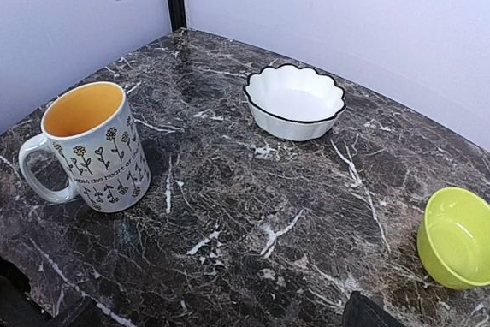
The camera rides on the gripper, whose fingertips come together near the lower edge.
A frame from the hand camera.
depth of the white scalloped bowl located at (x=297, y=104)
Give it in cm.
41.5
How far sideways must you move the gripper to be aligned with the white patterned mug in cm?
11.8 to the left
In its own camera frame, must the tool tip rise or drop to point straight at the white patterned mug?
up
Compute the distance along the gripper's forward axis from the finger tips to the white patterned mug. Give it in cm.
15.2
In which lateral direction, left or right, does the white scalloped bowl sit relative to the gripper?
right
